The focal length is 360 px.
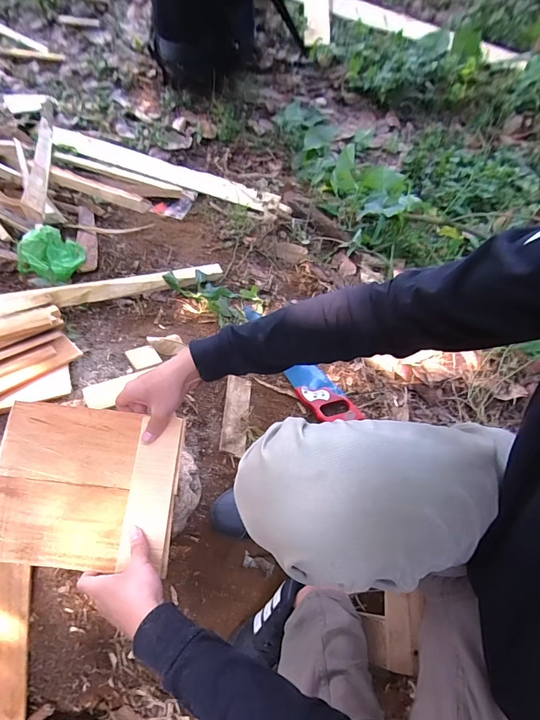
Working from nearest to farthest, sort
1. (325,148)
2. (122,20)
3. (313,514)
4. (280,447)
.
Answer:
(313,514) < (280,447) < (325,148) < (122,20)

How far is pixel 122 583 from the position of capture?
1.109ft

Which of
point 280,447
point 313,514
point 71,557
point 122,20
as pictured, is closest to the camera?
point 313,514

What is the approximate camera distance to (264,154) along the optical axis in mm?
1694

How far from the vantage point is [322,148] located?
1.615 meters

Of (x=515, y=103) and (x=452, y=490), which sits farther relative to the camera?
(x=515, y=103)

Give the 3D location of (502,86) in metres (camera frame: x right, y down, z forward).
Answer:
(1.006, -1.159, 1.951)

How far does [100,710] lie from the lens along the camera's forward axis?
1.676 feet

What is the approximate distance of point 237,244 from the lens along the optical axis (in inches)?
45.92

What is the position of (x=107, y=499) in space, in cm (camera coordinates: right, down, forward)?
(-21.9, 19.0, 44.1)

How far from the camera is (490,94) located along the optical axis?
1966 millimetres

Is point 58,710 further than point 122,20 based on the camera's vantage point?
No

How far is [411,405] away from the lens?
2.830ft

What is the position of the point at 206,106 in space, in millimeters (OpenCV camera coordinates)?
(-316, -1116, 1855)

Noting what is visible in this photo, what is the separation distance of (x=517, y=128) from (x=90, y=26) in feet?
7.079

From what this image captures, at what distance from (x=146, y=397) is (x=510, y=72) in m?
2.343

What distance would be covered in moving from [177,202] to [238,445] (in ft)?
3.436

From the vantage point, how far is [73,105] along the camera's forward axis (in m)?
1.769

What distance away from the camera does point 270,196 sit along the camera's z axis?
1.437 meters

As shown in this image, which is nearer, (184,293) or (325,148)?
(184,293)

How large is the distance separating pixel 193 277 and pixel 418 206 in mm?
790

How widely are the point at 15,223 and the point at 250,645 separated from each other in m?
1.176

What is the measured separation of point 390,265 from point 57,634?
122.5 centimetres
